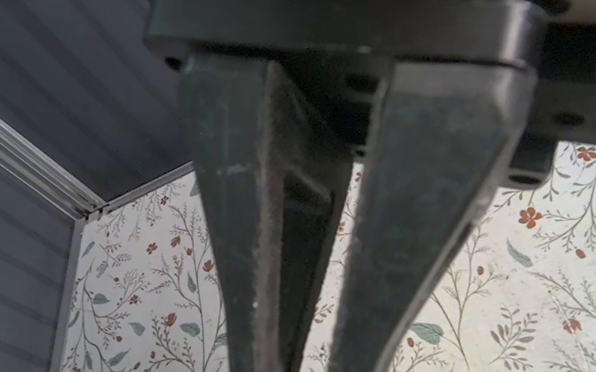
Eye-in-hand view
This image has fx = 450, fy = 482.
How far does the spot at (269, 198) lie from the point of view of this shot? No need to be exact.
9 centimetres.
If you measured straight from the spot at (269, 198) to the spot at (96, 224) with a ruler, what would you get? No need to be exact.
68 centimetres.
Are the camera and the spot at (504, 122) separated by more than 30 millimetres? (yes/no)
Yes.
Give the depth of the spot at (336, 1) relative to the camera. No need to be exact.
8 centimetres.
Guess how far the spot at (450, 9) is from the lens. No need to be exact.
7 centimetres.
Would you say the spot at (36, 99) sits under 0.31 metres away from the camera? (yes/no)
No.
